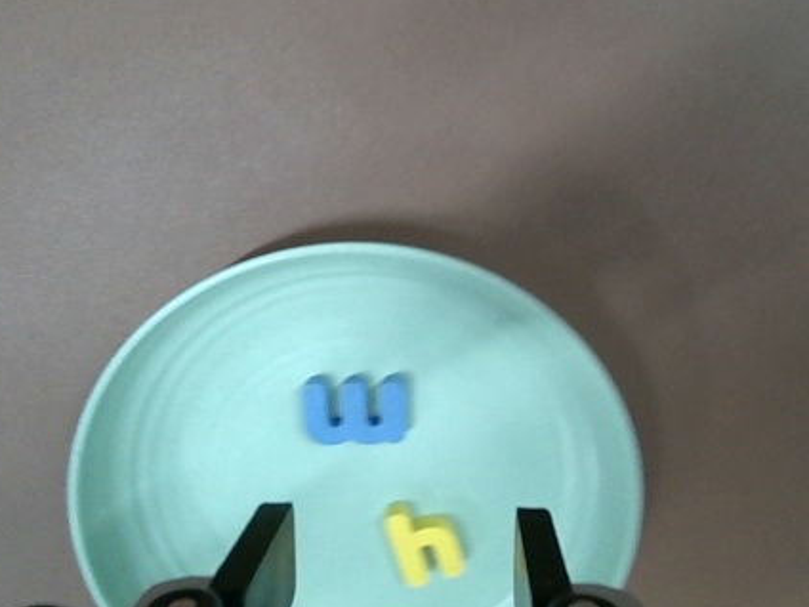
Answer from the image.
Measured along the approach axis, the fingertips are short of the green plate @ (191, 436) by 11 centimeters.
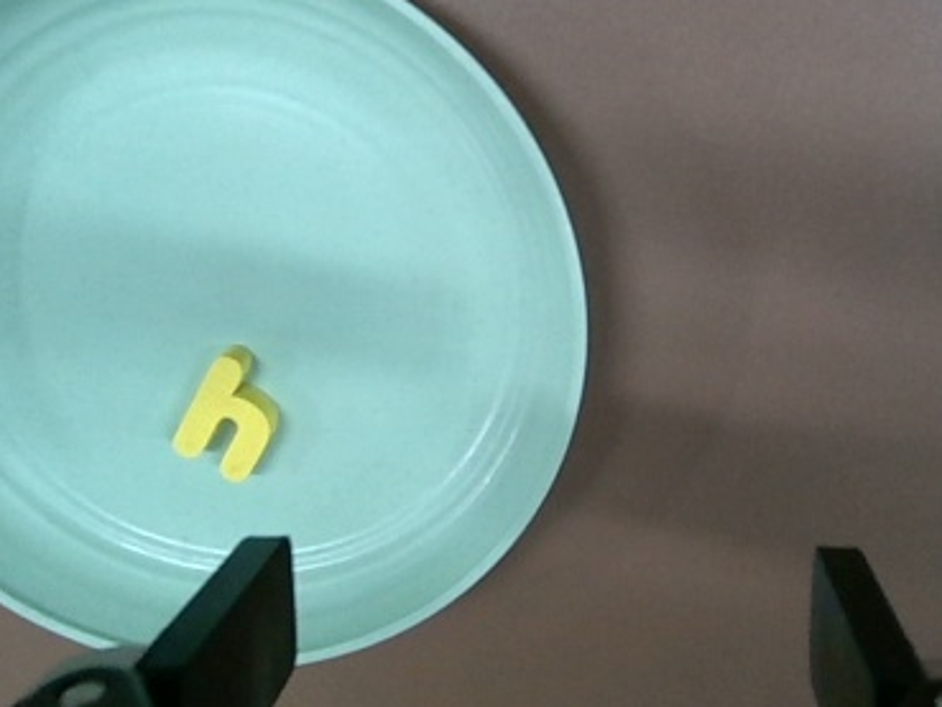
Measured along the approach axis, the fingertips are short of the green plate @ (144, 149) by 11 centimeters.
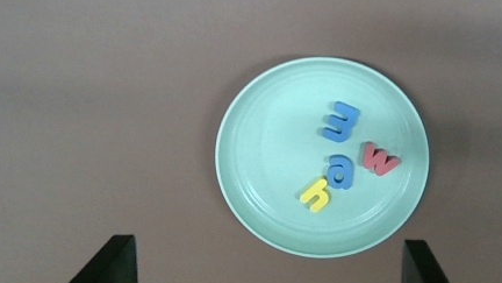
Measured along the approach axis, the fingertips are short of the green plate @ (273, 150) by 28 centimeters.
